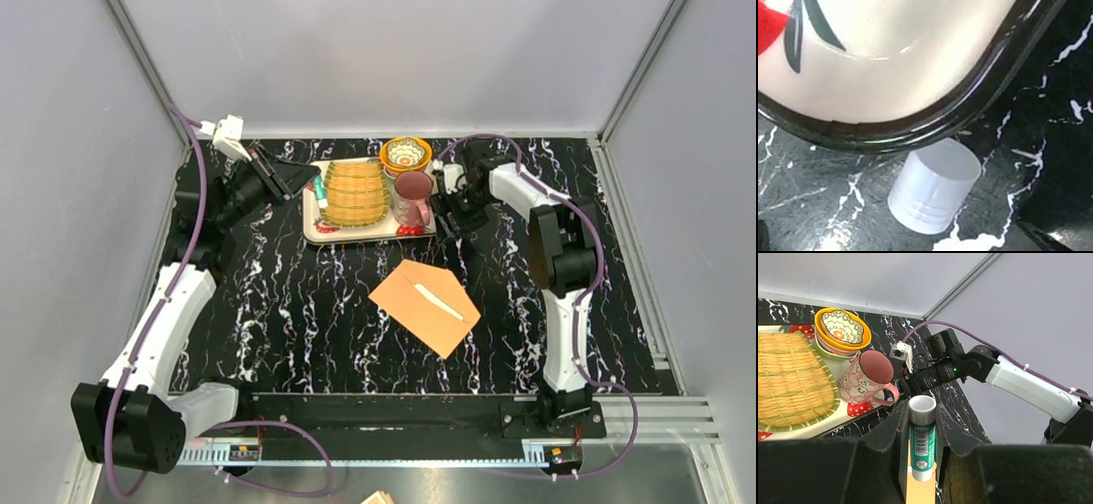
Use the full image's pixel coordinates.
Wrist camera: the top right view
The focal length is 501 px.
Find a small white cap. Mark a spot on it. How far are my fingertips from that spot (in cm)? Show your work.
Where the fingertips would meet: pixel (888, 232), depth: about 14.9 cm
Small white cap: pixel (932, 186), depth: about 13.2 cm
Ahead = object depth - fingertip depth = 13.2 - 14.9 = -1.7 cm
Right of the fingertips: about 1.2 cm
Down from the fingertips: about -1.4 cm
Total distance = sqrt(ahead^2 + right^2 + down^2) = sqrt((-1.7)^2 + 1.2^2 + (-1.4)^2) = 2.5 cm
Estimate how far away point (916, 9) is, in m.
0.12
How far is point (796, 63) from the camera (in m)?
0.14
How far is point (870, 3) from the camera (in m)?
0.12
